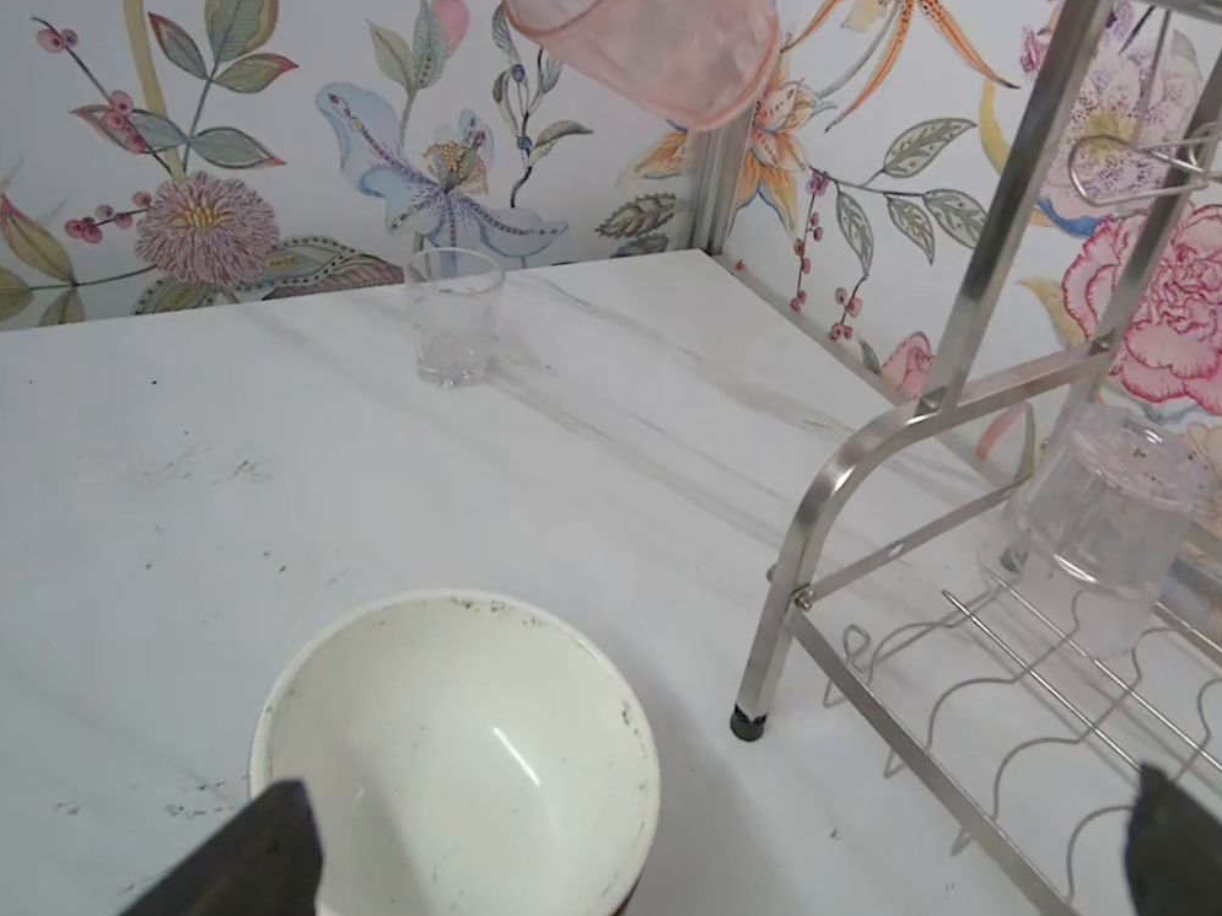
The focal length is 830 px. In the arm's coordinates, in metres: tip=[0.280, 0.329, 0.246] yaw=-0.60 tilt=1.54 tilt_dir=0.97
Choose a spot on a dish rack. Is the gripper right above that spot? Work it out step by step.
Dish rack: pixel (1035, 688)
Where the gripper would land: below the image
Offset right in the image ≈ 0.231 m
Offset up in the image ≈ 0.250 m
Image right, in the arm's axes = (cos(yaw), sin(yaw)) = (cos(-0.60), sin(-0.60)) = (0.825, -0.565)
Image up, in the arm's axes = (-sin(yaw), cos(yaw)) = (0.565, 0.825)
Move = offset right · image right + offset up · image up = 0.231 · (0.825, -0.565) + 0.250 · (0.565, 0.825) = (0.332, 0.076) m
Goal = tip + move = (0.280, 0.329) + (0.332, 0.076) = (0.612, 0.405) m
Distance to move = √(0.332² + 0.076²) = 0.341 m
Lined up (within 0.02 m)? 0.341 ≥ 0.02, so no
